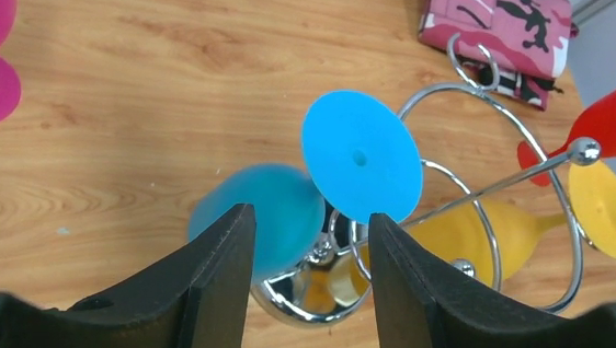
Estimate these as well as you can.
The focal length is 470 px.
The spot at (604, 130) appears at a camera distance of 586 mm.
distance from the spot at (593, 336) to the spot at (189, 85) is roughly 480 mm
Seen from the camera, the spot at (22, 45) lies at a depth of 420 mm.
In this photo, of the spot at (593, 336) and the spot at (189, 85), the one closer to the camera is the spot at (593, 336).
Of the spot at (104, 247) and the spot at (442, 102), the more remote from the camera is the spot at (442, 102).
